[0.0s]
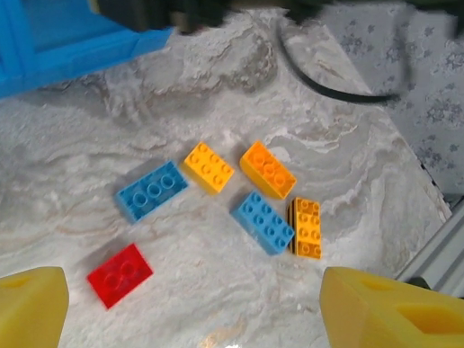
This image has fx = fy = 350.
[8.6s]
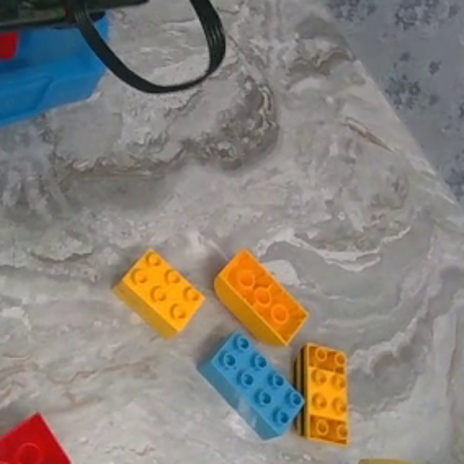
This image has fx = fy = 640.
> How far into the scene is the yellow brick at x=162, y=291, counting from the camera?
39.2 cm
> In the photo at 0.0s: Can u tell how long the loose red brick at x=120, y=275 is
4.6 cm
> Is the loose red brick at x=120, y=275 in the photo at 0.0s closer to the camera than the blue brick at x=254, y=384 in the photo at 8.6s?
Yes
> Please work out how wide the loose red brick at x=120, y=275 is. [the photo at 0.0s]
3.1 cm
